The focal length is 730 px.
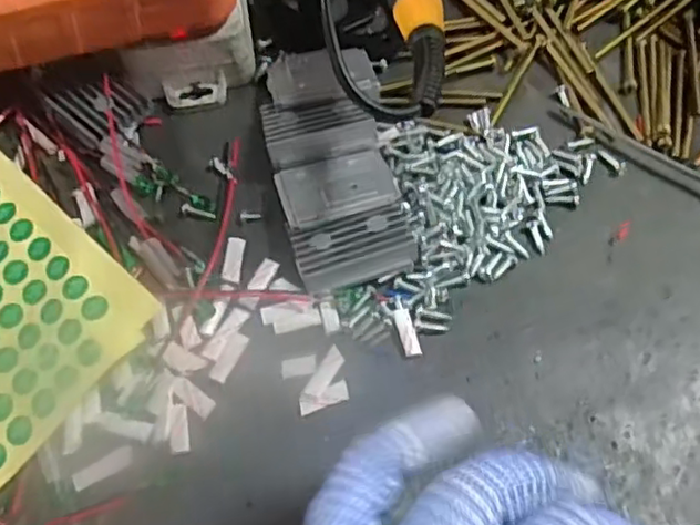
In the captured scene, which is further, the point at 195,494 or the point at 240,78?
the point at 240,78

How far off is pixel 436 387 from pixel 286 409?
2.20 inches

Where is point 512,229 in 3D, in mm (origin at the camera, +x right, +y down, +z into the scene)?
(66, -13, 293)

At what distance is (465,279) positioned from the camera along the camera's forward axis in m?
0.285

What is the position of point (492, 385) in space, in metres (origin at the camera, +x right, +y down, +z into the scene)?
(0.053, 0.046, 0.269)

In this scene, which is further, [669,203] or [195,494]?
[669,203]

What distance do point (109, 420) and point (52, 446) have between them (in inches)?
0.79

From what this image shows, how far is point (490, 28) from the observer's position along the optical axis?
0.339m

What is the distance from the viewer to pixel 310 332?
27.9 cm

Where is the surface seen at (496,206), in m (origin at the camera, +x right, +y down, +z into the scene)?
(0.060, -0.023, 0.296)

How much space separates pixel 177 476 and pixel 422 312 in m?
0.106

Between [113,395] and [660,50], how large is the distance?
279 millimetres

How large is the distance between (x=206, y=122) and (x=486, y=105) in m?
0.125

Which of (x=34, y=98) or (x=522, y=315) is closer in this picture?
(x=522, y=315)

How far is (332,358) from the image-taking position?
0.274m

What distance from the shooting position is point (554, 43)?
33.2 centimetres

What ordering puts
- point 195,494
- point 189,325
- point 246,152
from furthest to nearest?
point 246,152 > point 189,325 > point 195,494

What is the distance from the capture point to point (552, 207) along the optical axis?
0.298 metres

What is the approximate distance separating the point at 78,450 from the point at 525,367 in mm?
165

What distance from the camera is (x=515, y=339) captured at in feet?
0.905

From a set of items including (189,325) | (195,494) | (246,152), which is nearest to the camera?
(195,494)

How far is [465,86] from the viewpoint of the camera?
1.070ft

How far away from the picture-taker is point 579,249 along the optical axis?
0.953 ft
